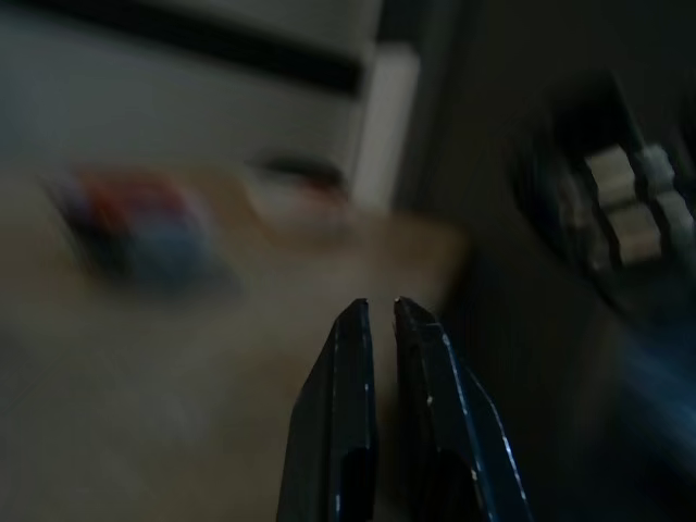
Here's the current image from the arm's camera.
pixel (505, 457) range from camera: 0.06 m
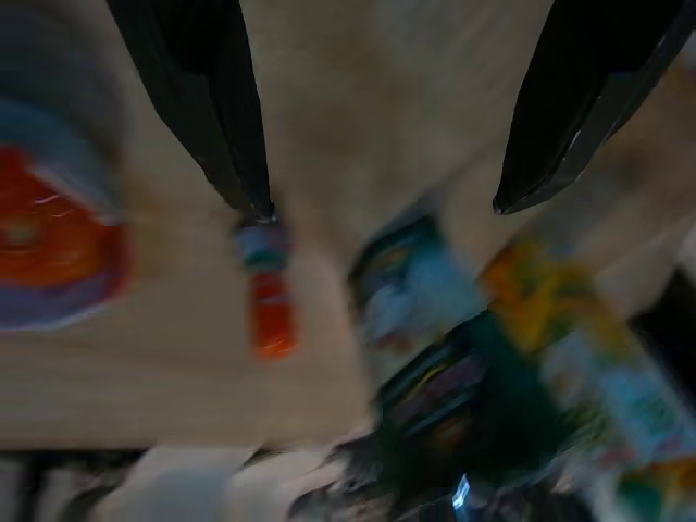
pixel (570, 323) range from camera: 0.33 m
